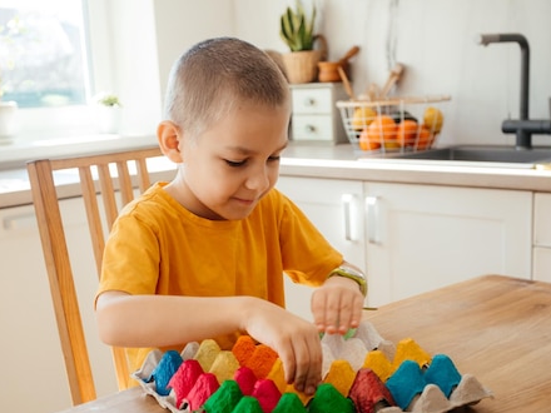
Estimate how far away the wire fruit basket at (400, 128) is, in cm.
247.3
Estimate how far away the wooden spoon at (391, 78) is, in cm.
273.6
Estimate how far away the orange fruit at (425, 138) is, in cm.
247.9
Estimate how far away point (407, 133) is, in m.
2.422
